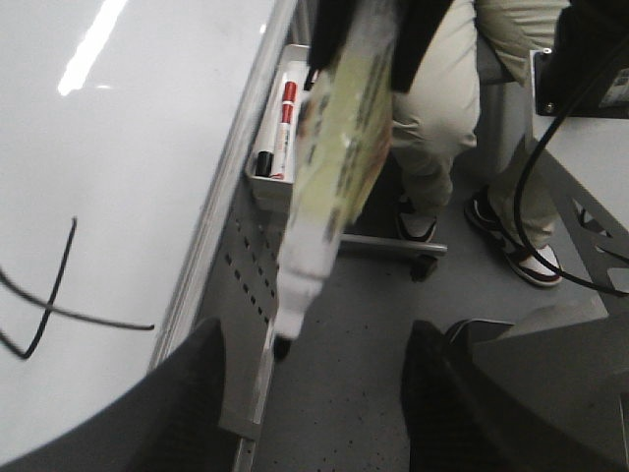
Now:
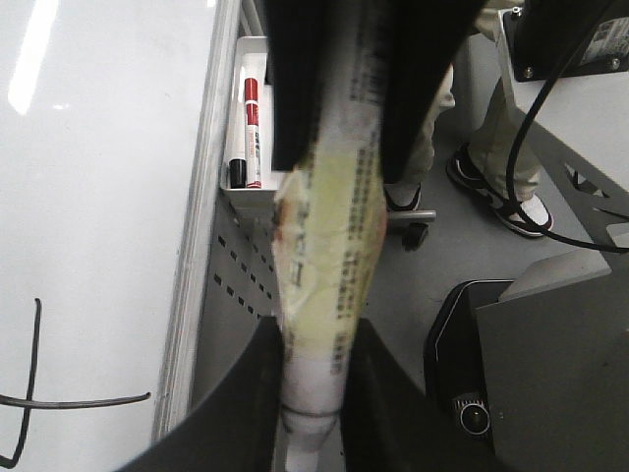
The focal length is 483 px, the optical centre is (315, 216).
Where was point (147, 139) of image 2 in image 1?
[191, 105]
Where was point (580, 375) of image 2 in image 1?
[565, 416]
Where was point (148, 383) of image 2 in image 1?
[154, 317]
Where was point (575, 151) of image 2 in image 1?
[585, 188]
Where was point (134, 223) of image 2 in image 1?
[166, 174]
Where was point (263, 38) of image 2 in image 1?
[307, 47]
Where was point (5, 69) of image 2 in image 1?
[80, 19]
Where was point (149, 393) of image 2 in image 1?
[154, 326]
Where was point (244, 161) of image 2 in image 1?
[271, 155]
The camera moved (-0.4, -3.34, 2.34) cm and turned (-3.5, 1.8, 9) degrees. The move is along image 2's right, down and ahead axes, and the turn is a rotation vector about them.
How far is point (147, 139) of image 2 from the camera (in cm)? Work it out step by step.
Same point in image 1: (191, 105)
Lens distortion: small
With the camera's turn undone = (191, 105) rotated by (3.5, -1.8, -9) degrees = (154, 95)
Disparity in y = 95 − 139 = -44 px
Pixels from centre = 95 − 216 = -121 px
Depth = (focal length × move down − pixels from centre × move ahead) / disparity = (483 × (-3.34) − (-121) × 2.34) / (-44) = (-1613.22 − (-283.14)) / (-44) = -1330.08 / (-44) = 30.2 cm
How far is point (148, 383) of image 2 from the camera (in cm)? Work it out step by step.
Same point in image 1: (154, 317)
Lens distortion: small
With the camera's turn undone = (154, 317) rotated by (3.5, -1.8, -9) degrees = (155, 313)
Disparity in y = 313 − 383 = -70 px
Pixels from centre = 313 − 216 = 97 px
Depth = (focal length × move down − pixels from centre × move ahead) / disparity = (483 × (-3.34) − 97 × 2.34) / (-70) = (-1613.22 − 226.98) / (-70) = -1840.2 / (-70) = 26.3 cm
